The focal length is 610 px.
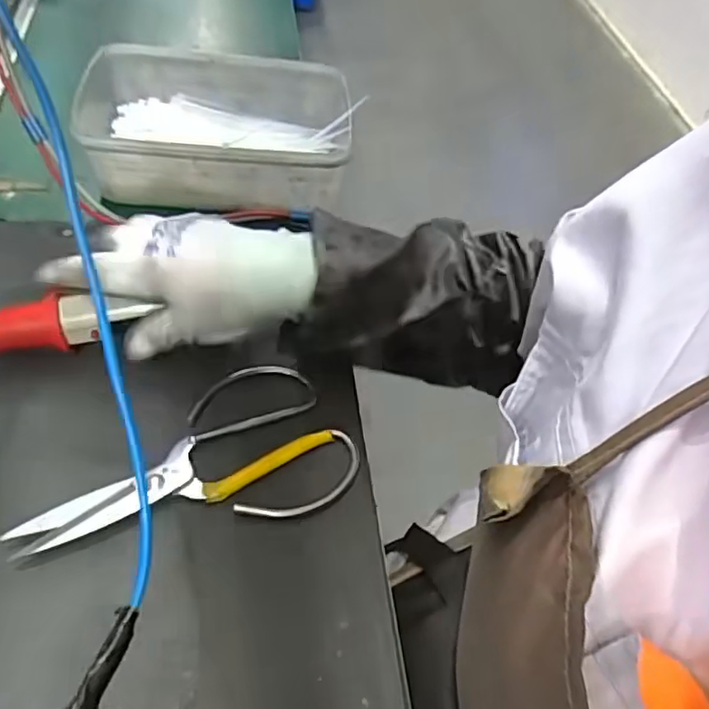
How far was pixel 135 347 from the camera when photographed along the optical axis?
15.60 inches

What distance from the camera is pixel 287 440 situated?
0.412 metres

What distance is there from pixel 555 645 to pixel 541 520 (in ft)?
0.158

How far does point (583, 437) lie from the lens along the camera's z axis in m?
0.232

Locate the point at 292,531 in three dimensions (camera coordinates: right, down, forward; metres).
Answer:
(-0.037, 0.107, 0.366)

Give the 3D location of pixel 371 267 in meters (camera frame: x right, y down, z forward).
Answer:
(0.010, -0.049, 0.353)

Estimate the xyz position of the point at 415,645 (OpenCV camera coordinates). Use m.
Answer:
(0.036, 0.171, 0.349)

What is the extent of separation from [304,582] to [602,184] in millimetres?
2713

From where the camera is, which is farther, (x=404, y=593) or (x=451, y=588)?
(x=404, y=593)

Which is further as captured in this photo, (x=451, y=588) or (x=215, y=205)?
(x=215, y=205)

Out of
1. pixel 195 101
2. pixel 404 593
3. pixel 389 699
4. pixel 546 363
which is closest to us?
pixel 546 363

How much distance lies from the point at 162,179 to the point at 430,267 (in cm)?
26.2

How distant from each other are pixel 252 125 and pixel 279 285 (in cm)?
32.8

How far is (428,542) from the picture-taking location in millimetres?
428

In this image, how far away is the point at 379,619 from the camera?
339mm

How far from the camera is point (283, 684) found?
1.037ft

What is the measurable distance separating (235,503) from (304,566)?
0.057 metres

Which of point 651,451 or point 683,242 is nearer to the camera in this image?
point 651,451

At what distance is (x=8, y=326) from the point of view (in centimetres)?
41.8

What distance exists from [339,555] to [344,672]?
6.4cm

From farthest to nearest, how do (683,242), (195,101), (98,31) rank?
(98,31) → (195,101) → (683,242)

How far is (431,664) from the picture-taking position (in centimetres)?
33.5

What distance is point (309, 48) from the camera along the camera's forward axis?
2.583m
